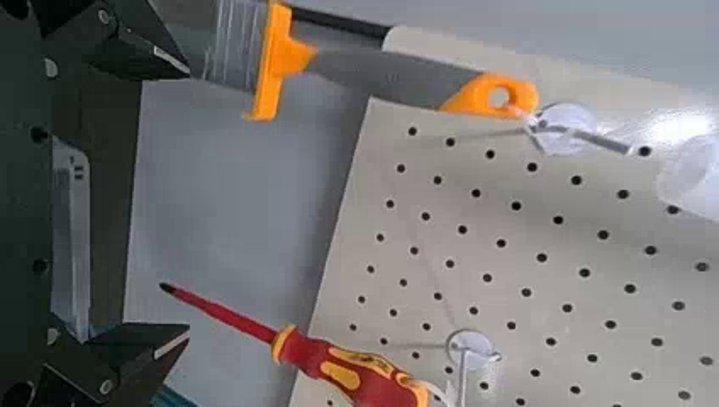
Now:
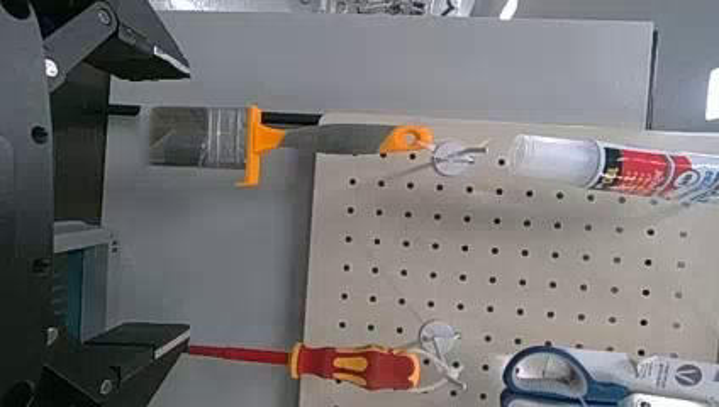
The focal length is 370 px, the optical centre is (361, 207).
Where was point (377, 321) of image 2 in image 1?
[403, 308]
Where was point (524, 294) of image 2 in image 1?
[606, 338]
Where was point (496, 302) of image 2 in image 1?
[562, 335]
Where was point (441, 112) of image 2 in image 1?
[572, 51]
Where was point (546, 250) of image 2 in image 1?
[665, 293]
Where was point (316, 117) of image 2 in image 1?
[382, 29]
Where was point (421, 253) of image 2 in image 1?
[480, 247]
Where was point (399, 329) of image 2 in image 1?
[426, 326]
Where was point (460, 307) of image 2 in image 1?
[510, 326]
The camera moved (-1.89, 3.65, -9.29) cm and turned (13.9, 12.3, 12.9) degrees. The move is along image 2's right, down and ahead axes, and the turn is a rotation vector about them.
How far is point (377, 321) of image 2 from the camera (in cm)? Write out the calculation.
Match in image 1: (403, 308)
Lens distortion: small
Corrected for the turn = (403, 308) rotated by (-13.9, -12.3, -12.9) degrees = (358, 407)
Shift in y = 407 - 321 = 86 px
Pixels from centre = 407 - 207 = 200 px
Depth = (focal length × move down - pixels from centre × move ahead) / shift = (370 × 3.65 - 200 × (-9.29)) / 86 = (1350.5 - (-1858)) / 86 = 3208.5 / 86 = 37.3 cm
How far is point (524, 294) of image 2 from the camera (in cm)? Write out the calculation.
Match in image 1: (606, 338)
Lens distortion: small
Corrected for the turn = (606, 338) rotated by (-13.9, -12.3, -12.9) degrees = (553, 375)
Shift in y = 375 - 294 = 81 px
Pixels from centre = 375 - 207 = 168 px
Depth = (focal length × move down - pixels from centre × move ahead) / shift = (370 × 3.65 - 168 × (-9.29)) / 81 = (1350.5 - (-1560.72)) / 81 = 2911.22 / 81 = 35.9 cm
